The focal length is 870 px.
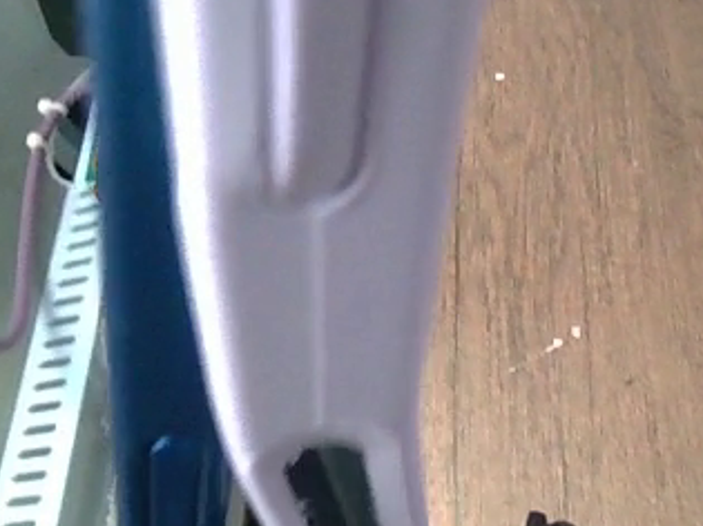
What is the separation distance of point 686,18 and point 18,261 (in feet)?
1.16

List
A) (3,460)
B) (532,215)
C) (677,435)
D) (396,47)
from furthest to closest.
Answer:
(3,460)
(532,215)
(677,435)
(396,47)

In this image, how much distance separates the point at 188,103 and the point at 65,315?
1.386 ft

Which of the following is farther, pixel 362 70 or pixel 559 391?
pixel 559 391

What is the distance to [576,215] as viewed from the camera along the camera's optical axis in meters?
0.35

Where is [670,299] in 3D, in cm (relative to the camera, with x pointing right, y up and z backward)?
(12.0, -1.4, -32.0)

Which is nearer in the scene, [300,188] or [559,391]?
[300,188]

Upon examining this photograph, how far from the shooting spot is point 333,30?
0.114ft

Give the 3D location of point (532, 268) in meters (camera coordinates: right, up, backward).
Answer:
(0.074, -0.002, -0.350)

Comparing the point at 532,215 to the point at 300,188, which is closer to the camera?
the point at 300,188

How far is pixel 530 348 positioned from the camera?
334 mm

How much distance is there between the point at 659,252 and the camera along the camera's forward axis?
0.33 m

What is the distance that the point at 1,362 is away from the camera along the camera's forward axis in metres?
0.44

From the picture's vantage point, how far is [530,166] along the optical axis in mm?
375

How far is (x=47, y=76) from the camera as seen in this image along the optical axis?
54.7cm

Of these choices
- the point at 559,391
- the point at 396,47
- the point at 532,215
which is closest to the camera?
the point at 396,47

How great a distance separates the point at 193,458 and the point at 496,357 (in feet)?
0.90

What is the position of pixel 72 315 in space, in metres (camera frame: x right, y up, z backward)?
(-0.135, -0.026, -0.435)

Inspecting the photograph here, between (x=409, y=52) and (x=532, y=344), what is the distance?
0.31 meters

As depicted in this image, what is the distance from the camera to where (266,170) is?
3.8 centimetres

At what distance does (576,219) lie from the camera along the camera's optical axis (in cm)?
35.3

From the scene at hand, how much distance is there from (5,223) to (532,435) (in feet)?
1.05

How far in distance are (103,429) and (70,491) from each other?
0.096 feet
